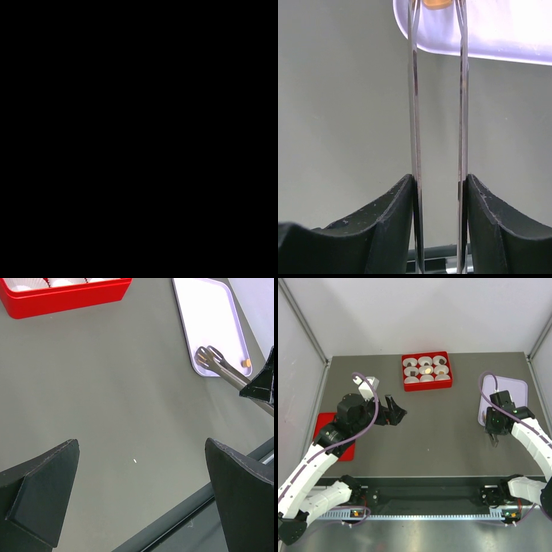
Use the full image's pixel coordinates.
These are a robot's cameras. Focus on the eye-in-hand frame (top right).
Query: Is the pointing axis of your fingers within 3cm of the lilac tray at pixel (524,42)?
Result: no
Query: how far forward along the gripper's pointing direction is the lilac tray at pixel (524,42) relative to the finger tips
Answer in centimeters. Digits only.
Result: 11.8
